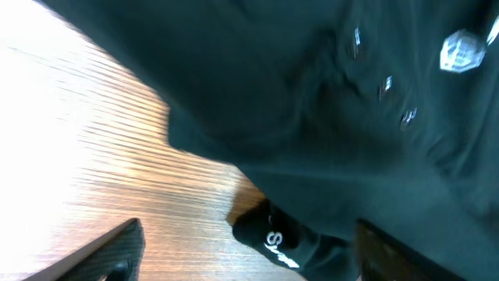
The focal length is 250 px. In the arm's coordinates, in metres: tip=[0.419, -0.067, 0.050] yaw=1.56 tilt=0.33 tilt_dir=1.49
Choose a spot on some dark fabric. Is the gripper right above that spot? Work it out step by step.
Dark fabric: at (279, 112)
Where the gripper would land: (216, 157)
Offset right in the picture ≈ 0.036 m
Offset up in the picture ≈ 0.023 m
Picture right, in the arm's axes = (cos(yaw), sin(yaw)) = (cos(1.56), sin(1.56)) = (0.011, 1.000)
Picture up, in the arm's axes = (-sin(yaw), cos(yaw)) = (-1.000, 0.011)
Move = offset right × picture right + offset up × picture up = 0.036 × (0.011, 1.000) + 0.023 × (-1.000, 0.011) = (-0.023, 0.036) m
New position = tip + move = (0.419, -0.067) + (-0.023, 0.036) = (0.396, -0.031) m
Distance to move = √((-0.023)² + 0.036²) = 0.043 m
Lined up (within 0.02 m)? 0.043 ≥ 0.02, so no
